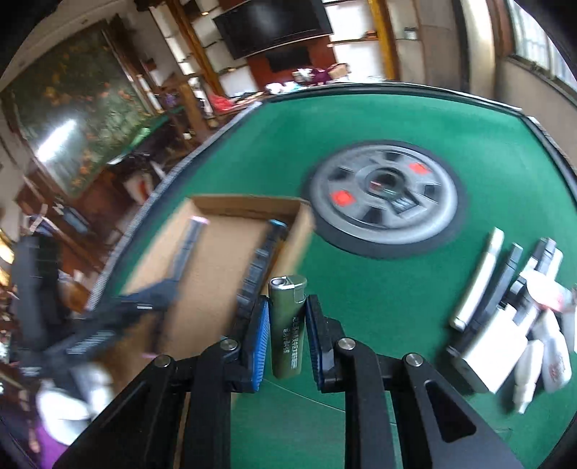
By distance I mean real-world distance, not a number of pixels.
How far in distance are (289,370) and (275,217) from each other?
0.192 m

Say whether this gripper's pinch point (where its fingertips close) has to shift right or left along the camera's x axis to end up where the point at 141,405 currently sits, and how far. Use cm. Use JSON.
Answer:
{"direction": "left", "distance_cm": 4.7}

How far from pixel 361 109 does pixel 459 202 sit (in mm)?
338

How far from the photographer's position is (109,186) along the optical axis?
7.009 ft

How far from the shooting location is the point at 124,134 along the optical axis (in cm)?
220.0

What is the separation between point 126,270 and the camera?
346mm

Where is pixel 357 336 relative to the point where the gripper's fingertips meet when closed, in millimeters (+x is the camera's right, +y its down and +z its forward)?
(60, 44, 46)

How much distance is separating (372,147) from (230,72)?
2873 mm

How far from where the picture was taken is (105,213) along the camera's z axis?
213.8 centimetres

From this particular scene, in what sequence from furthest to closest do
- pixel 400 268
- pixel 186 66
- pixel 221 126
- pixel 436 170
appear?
pixel 186 66 → pixel 221 126 → pixel 436 170 → pixel 400 268

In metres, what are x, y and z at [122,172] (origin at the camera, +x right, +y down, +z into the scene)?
(-1.559, -0.670, 1.602)

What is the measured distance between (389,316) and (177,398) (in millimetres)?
177

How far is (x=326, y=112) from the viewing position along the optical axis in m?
0.460

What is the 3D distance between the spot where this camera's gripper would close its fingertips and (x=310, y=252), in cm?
11.9

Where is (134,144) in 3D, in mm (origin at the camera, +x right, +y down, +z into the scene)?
(-1274, -832, 1405)

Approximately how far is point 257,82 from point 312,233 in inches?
110.53

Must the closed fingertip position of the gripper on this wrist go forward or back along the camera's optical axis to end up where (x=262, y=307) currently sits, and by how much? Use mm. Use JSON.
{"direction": "back", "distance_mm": 29}

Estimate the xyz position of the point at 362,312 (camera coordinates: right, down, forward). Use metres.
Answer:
(0.068, 0.062, 0.186)

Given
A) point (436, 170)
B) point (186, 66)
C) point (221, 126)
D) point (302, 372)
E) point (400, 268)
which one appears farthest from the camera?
point (186, 66)

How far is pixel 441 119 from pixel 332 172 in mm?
297

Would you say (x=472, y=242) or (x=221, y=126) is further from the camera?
(x=221, y=126)

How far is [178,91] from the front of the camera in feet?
3.402

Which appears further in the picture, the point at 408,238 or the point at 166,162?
the point at 166,162

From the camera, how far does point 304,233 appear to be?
23.4cm

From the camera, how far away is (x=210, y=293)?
0.246 meters

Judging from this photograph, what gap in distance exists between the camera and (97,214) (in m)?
1.896
